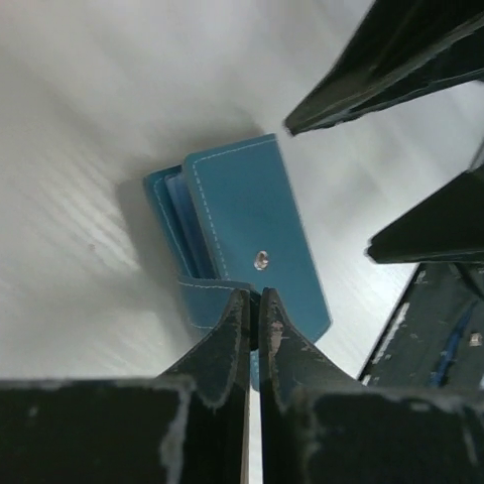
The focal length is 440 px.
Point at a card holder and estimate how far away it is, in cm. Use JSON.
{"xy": [221, 197], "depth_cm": 17.4}
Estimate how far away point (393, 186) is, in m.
0.28
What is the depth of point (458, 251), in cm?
19.3
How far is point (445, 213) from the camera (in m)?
0.21
